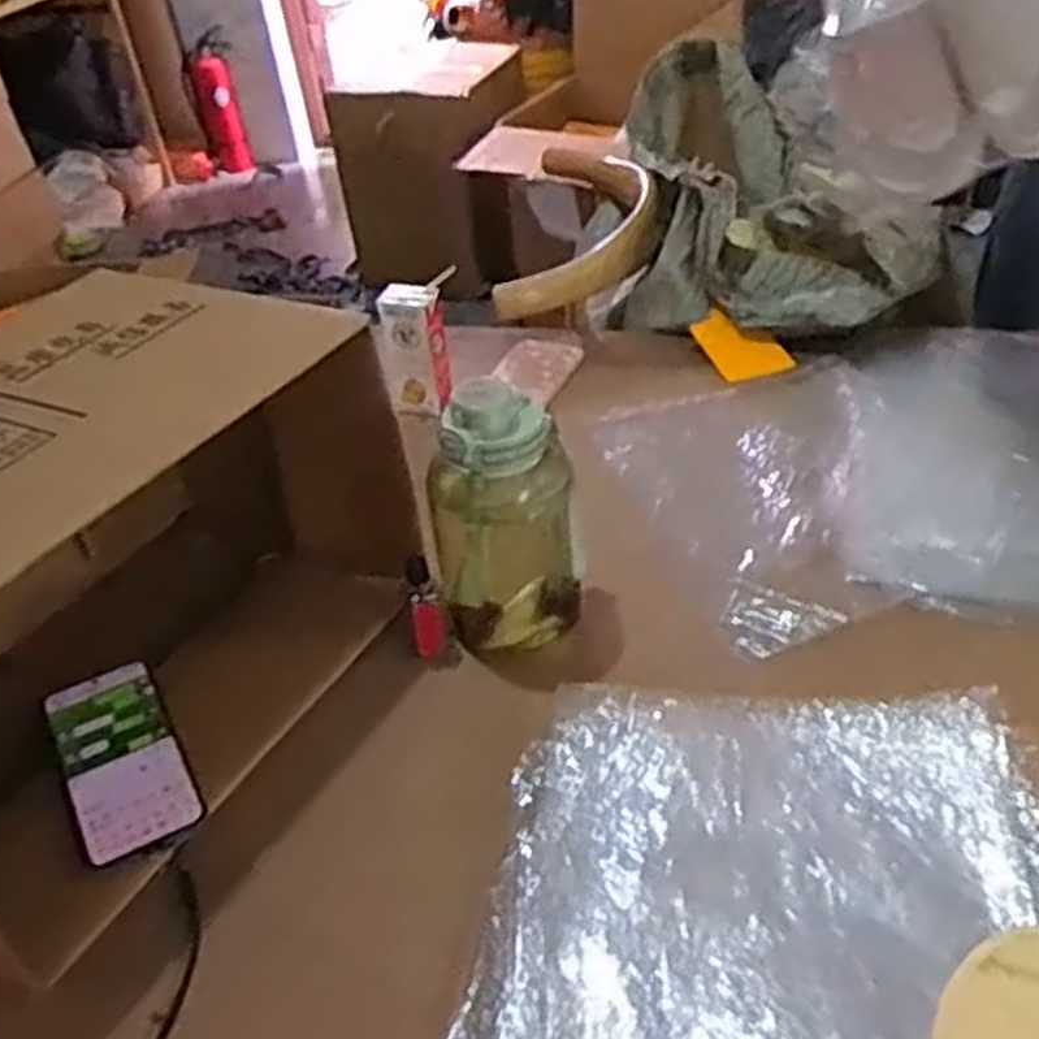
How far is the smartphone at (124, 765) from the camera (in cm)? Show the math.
Edges: (88, 678), (155, 846)
True size across the line of sight ≈ 12.7 cm
Apparent size = sqrt((155 - 88)^2 + (846 - 678)^2) = 181 px
Focal length ≈ 1040 px
Depth = focal length * true size / apparent size = 1040 * 12.7 / 181 = 73.0 cm
